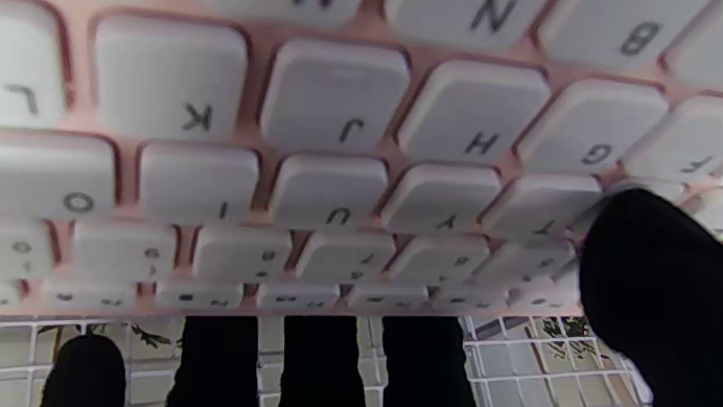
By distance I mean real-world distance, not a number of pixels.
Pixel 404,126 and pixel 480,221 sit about 3 cm from each other.
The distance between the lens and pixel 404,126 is 7 cm.
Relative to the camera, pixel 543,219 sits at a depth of 9 cm.
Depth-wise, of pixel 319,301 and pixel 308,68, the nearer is pixel 308,68.
